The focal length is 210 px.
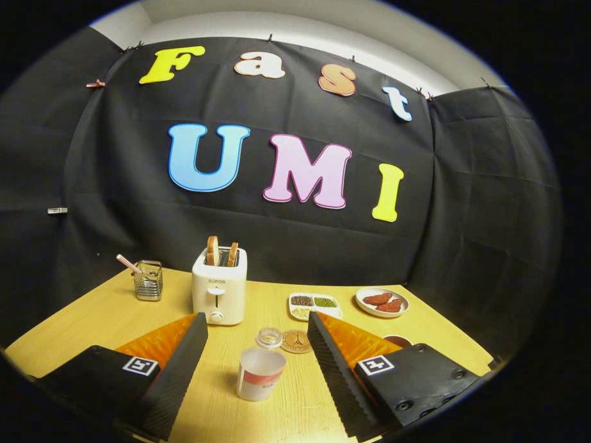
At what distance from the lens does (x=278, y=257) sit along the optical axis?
2.760 feet

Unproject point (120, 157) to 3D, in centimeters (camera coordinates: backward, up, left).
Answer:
(-59.9, 32.3, 70.2)

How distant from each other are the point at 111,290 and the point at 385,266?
119.0cm

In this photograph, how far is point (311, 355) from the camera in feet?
1.166

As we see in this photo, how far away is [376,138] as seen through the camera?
0.940 m

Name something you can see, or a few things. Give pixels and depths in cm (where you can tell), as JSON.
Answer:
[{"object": "plate", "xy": [382, 302], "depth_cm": 63.4}, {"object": "toaster", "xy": [219, 285], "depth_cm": 39.5}, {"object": "coaster", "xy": [296, 340], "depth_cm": 39.8}, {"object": "cup", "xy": [259, 374], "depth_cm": 18.3}, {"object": "small clear bottle", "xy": [268, 337]}, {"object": "tray", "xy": [314, 305], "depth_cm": 58.4}]

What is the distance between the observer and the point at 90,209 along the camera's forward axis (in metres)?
0.572

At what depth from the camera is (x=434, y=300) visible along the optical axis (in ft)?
3.135

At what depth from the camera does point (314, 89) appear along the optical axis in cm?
83.3

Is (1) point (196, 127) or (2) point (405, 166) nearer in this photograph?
(1) point (196, 127)

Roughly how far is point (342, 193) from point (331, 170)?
12.3 centimetres

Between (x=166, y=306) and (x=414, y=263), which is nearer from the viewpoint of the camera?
(x=166, y=306)

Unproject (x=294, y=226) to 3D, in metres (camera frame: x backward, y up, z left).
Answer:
(-0.846, -0.025, 0.004)

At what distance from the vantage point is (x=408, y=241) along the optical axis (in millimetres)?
1058

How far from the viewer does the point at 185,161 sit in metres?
0.696

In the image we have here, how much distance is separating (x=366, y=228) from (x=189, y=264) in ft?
2.613

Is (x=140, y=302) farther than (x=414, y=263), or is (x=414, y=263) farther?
(x=414, y=263)

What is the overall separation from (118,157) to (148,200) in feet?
0.910
